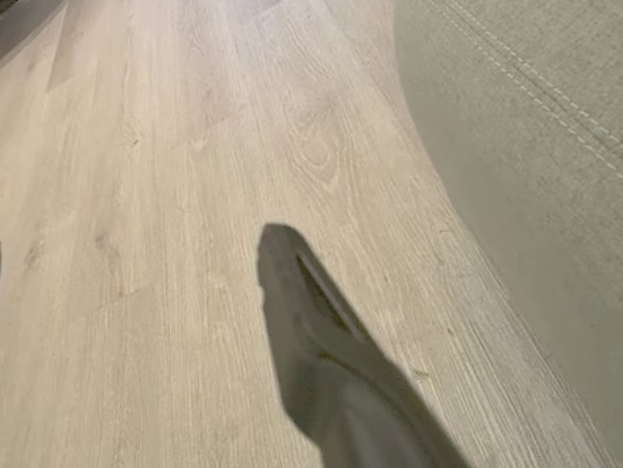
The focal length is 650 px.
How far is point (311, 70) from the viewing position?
3.582 ft

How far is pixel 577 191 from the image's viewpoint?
0.300 m

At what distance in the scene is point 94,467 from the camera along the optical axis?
2.526 feet

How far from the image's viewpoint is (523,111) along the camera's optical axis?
333 mm

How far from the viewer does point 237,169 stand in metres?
1.014

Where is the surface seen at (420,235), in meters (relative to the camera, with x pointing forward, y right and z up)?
(0.782, 0.112, 0.000)

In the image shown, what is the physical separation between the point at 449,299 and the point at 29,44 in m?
1.832

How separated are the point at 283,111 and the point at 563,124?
769mm

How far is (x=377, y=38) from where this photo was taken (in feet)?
3.499

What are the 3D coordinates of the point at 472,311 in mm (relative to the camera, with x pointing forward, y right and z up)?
(697, 142, -70)

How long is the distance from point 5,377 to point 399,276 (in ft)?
1.953

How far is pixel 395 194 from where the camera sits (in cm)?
83.6

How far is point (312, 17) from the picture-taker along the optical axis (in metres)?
1.207

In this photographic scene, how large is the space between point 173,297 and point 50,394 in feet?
0.701

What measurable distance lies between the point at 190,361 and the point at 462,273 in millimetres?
318

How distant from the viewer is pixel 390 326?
2.370 feet

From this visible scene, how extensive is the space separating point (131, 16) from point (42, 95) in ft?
1.078

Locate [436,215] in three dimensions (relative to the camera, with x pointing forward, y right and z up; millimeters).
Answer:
(787, 130, 22)
